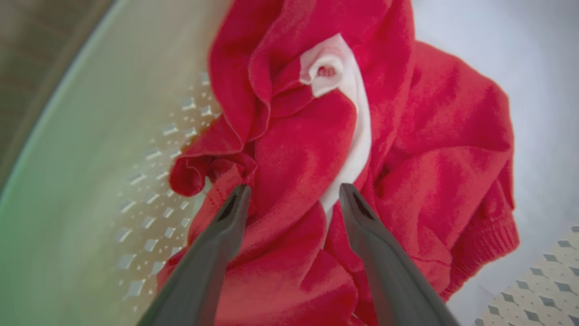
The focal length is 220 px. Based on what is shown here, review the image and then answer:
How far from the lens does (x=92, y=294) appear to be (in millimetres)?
197

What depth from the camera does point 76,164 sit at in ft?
0.554

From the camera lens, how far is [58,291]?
198mm

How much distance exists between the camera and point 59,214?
0.188m

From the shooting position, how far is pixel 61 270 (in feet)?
0.640

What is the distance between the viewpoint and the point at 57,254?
19.3 centimetres

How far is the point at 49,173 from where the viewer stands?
182mm

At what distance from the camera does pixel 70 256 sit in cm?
19.3

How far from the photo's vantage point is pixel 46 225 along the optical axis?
0.189 m
